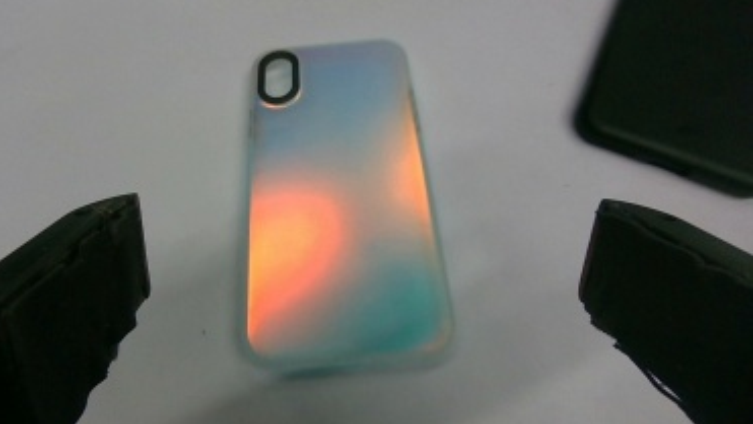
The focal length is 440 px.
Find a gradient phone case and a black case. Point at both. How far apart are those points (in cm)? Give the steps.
Gradient phone case: pixel (348, 303), depth ≈ 16.6 cm
Black case: pixel (664, 110), depth ≈ 18.3 cm
Offset across the image ≈ 15.4 cm
Depth offset = 18.3 - 16.6 = 1.7 cm
Distance = √(offset across the image² + depth offset²) = √(15.4² + 1.7²) = 15.5 cm
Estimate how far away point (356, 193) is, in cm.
18.6
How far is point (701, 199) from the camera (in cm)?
17.5
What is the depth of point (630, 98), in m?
0.187
